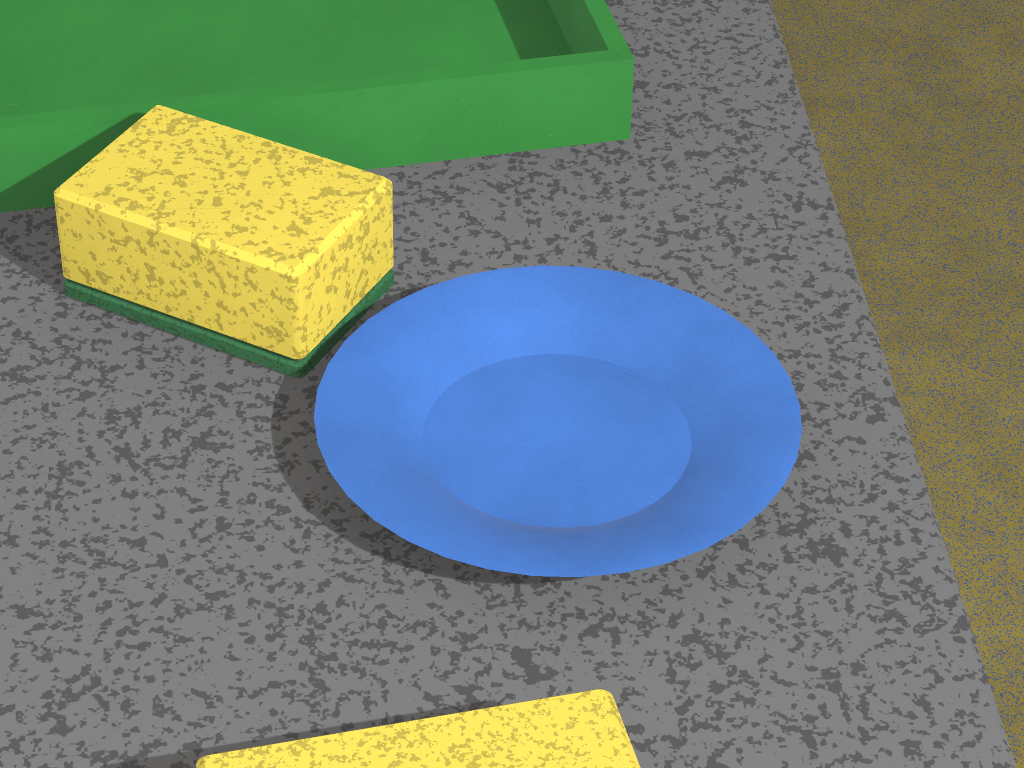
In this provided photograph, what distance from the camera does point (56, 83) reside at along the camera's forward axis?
887mm

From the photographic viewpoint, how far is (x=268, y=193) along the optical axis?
2.530 ft

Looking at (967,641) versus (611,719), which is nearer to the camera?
(611,719)

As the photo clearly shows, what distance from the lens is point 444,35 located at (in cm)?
91.6

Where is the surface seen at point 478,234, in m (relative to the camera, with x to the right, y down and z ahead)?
(-0.011, -0.048, 0.826)

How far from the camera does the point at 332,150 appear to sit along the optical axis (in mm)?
846

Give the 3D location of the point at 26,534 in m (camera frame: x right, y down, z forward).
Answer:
(-0.135, 0.042, 0.711)

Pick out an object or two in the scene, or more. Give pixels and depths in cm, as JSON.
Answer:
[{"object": "plate", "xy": [557, 421], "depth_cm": 74.7}]

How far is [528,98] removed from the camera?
85.1 cm

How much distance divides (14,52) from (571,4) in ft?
0.648

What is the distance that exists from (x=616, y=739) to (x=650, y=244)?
24.8 centimetres

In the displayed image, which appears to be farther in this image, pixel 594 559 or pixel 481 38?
pixel 481 38

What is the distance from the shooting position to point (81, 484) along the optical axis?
0.728m

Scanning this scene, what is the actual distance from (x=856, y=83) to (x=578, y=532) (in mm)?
1817

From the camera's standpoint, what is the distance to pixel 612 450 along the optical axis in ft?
2.418

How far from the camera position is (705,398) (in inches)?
29.52

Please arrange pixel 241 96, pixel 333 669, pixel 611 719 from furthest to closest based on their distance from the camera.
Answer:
pixel 241 96 → pixel 333 669 → pixel 611 719

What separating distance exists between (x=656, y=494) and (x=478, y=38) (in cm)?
25.2
